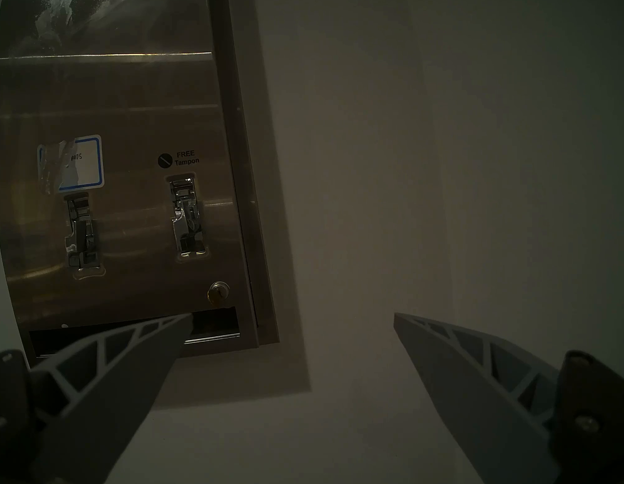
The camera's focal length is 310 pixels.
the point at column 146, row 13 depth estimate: 289 mm
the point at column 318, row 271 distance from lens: 396 mm
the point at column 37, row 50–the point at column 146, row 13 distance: 148 mm
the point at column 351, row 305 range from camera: 406 mm
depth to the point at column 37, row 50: 274 mm
